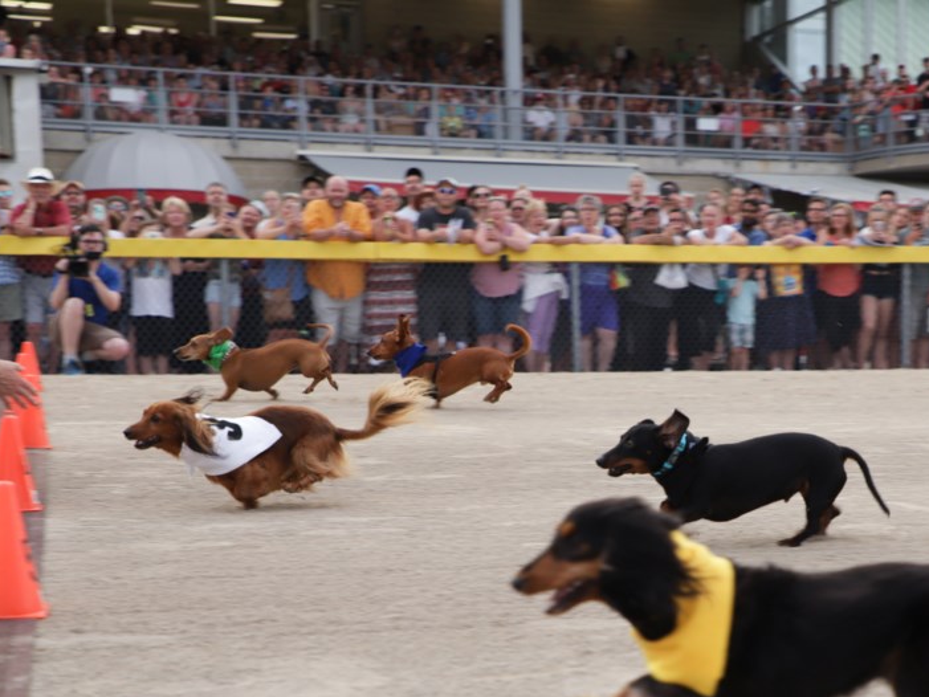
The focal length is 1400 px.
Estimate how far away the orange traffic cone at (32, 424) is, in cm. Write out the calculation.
Opposite edges: (30, 405), (39, 449)
Actual size ≈ 29.7 cm
Size in pixels = √((39 − 30)² + (449 − 405)²) = 45 px
Depth = focal length × actual size ÷ size in pixels = 1400 × 29.7 ÷ 45 = 924.0 cm
